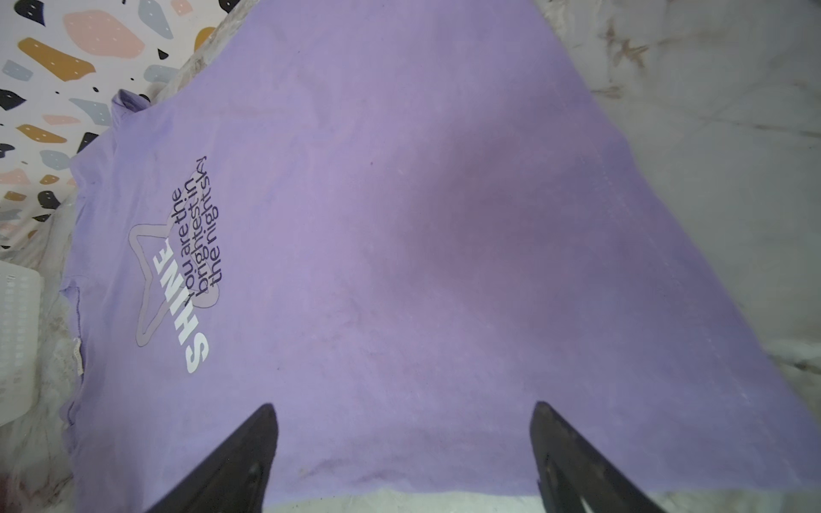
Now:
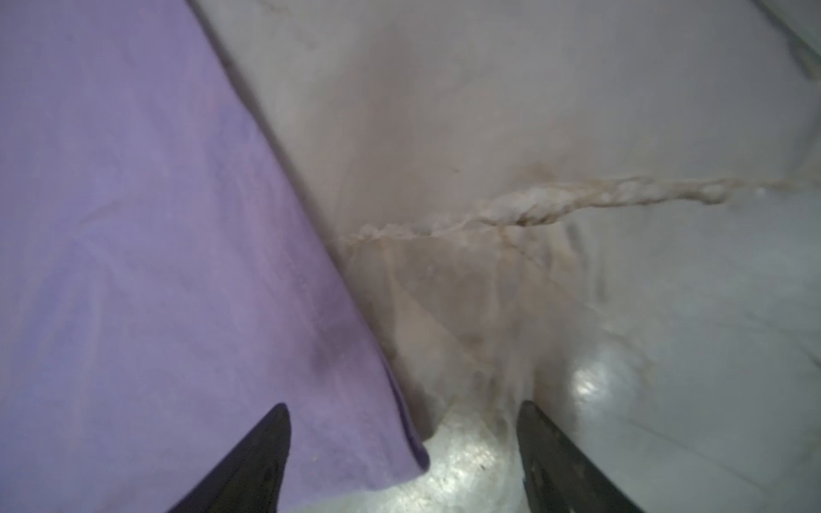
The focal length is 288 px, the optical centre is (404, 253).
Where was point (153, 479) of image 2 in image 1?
[378, 429]
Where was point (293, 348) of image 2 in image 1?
[538, 382]
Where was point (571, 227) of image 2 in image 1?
out of view
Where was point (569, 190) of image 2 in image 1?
out of view
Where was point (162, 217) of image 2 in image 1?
[453, 250]
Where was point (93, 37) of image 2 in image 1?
[439, 120]
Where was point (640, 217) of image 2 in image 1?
out of view
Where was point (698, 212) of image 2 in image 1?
out of view
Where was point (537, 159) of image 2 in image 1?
out of view
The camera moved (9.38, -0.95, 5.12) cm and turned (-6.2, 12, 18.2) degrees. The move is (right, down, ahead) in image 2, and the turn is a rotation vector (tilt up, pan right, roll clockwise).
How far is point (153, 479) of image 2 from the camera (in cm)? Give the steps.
Same point in image 1: (378, 429)
Lens distortion: small, but non-square pixels can throw off triangulation
Estimated depth ≈ 13.5 cm
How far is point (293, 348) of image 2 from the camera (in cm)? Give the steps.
Same point in image 1: (538, 382)
Lens distortion: small, but non-square pixels can throw off triangulation
Estimated depth ≈ 11.4 cm
